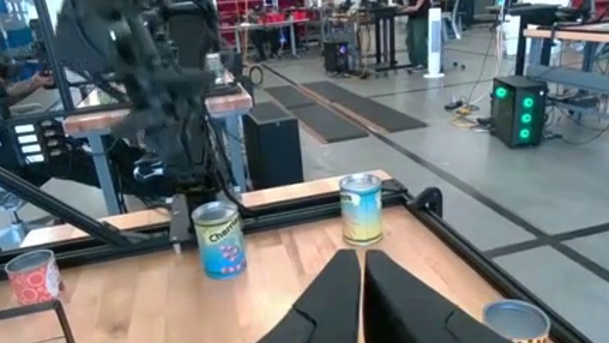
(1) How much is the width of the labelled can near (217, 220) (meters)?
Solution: 0.064 m
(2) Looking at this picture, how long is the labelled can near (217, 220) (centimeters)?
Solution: 11.7 cm
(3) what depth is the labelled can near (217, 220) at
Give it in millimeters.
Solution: 664 mm
